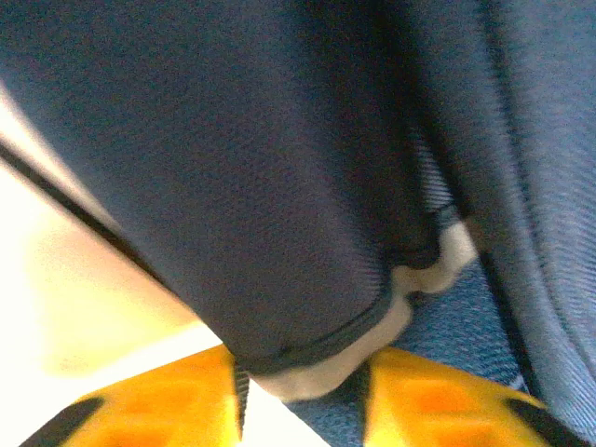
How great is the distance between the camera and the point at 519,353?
9.8 cm

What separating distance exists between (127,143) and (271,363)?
51mm

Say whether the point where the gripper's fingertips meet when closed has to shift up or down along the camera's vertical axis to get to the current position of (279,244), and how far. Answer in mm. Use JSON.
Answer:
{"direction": "up", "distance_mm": 31}

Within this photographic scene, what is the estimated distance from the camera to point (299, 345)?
3.00 inches

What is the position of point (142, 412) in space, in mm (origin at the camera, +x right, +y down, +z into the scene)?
(-26, 31, 61)

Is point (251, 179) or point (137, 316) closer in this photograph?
point (251, 179)

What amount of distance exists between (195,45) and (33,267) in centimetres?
5.7

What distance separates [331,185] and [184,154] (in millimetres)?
27

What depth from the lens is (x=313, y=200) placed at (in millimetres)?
68

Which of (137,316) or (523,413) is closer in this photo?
(523,413)

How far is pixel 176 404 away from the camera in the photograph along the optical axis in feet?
0.230

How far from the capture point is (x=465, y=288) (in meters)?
0.089

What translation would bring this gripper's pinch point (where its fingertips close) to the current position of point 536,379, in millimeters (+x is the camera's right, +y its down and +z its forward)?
(67, 9, 9)

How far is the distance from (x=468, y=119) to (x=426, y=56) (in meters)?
0.014

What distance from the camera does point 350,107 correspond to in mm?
68

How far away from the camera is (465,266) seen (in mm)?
87

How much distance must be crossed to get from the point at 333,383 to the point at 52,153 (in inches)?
2.78

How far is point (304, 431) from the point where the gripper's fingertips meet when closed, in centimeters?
5.3

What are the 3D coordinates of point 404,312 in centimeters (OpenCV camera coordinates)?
(2.5, 2.0, 8.3)

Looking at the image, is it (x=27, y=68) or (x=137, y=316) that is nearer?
(x=27, y=68)

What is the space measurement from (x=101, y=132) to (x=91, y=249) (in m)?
0.031

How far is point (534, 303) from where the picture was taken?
0.088 m

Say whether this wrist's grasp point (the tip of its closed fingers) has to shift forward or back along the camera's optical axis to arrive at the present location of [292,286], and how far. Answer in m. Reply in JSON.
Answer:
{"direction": "back", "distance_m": 0.022}

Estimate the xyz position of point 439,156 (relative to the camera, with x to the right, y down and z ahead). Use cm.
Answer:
(2.9, -1.4, 7.4)

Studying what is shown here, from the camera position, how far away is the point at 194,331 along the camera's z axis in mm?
99
